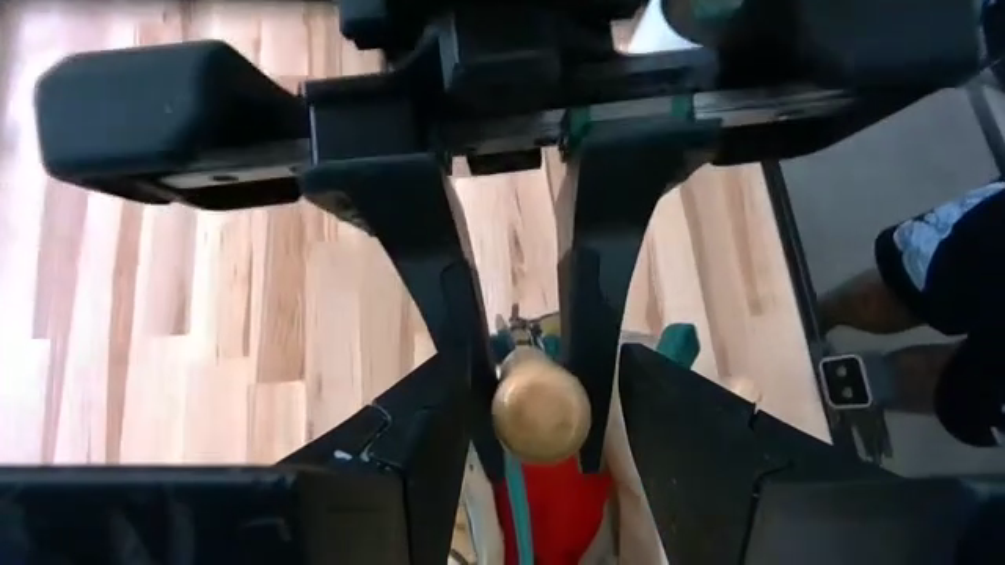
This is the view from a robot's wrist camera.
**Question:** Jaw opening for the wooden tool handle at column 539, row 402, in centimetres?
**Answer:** 1.9 centimetres.

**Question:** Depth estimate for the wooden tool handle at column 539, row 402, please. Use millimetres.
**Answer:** 87 millimetres.

